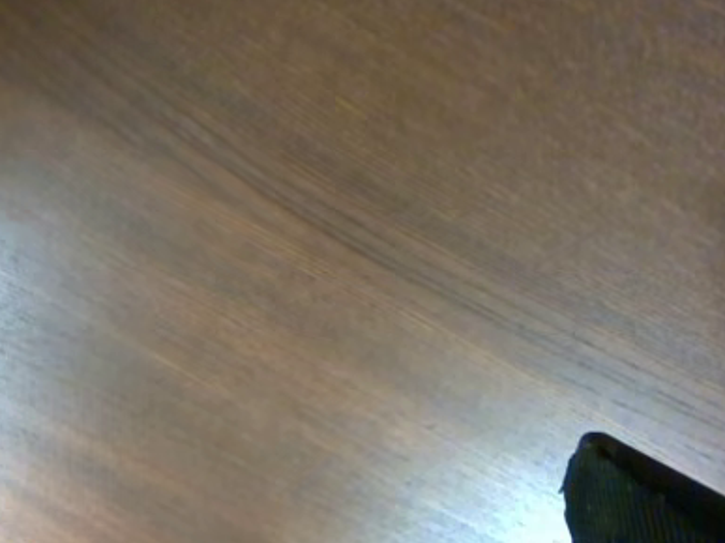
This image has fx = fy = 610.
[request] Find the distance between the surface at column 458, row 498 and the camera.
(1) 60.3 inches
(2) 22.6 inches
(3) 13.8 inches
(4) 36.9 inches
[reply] (3) 13.8 inches
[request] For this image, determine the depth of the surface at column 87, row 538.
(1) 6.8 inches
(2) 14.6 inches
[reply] (2) 14.6 inches
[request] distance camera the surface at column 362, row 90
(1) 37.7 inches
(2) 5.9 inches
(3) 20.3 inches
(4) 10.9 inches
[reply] (4) 10.9 inches
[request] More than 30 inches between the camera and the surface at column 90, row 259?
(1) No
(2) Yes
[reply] (1) No
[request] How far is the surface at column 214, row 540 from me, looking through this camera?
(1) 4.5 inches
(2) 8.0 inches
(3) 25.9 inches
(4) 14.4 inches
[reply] (4) 14.4 inches
